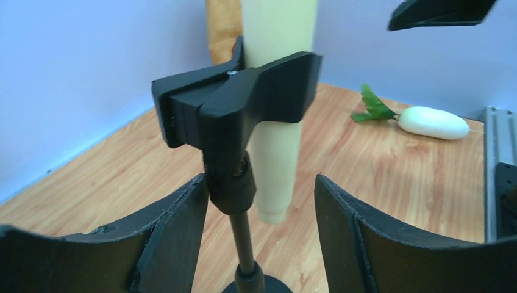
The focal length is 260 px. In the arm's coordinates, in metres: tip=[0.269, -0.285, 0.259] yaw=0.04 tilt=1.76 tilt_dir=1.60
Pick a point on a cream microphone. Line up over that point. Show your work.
Cream microphone: at (274, 162)
Spot straight below the gripper: (260, 179)
Gap right in the image ≈ 0.007 m
Gap up in the image ≈ 0.011 m
Image right, in the arm's axes = (cos(yaw), sin(yaw)) = (cos(0.04), sin(0.04)) = (0.999, 0.040)
Image up, in the arm's axes = (-sin(yaw), cos(yaw)) = (-0.040, 0.999)
Move = gap right * image right + gap up * image up = 0.007 * (0.999, 0.040) + 0.011 * (-0.040, 0.999) = (0.007, 0.011) m
New position = tip + move = (0.269, -0.285) + (0.007, 0.011) = (0.276, -0.274) m
Length of the move = sqrt(0.007^2 + 0.011^2) = 0.013 m
Lined up already (within 0.02 m)? 0.013 < 0.02, so yes
